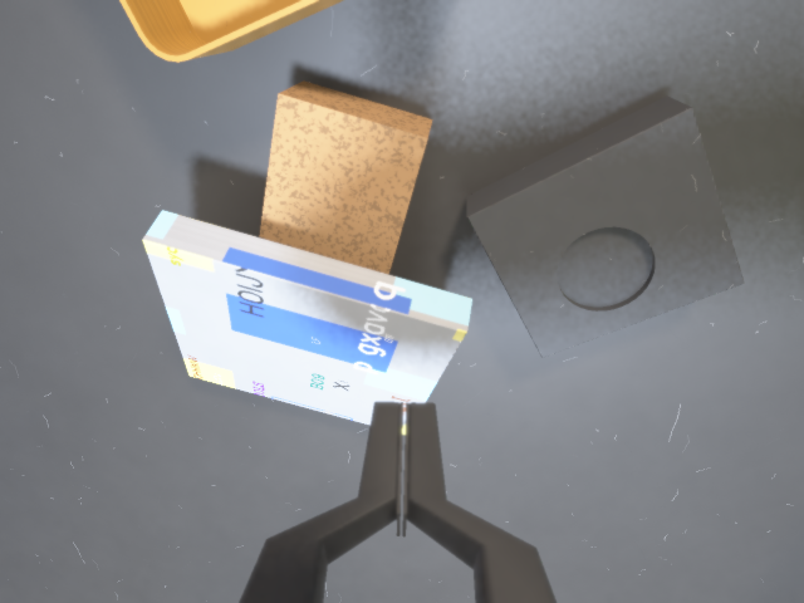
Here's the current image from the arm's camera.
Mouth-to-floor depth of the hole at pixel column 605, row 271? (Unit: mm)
4
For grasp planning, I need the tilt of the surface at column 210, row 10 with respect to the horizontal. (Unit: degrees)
0
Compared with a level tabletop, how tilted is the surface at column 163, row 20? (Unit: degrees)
90
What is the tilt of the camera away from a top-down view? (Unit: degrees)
31
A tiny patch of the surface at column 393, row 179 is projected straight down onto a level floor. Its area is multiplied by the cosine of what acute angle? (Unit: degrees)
0
